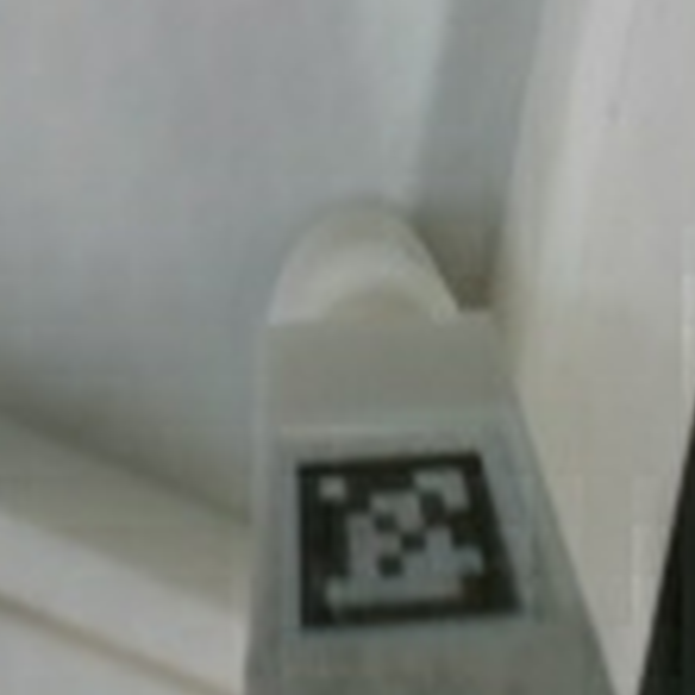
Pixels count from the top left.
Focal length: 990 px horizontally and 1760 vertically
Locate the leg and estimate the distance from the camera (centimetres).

435,660, 8.4 cm

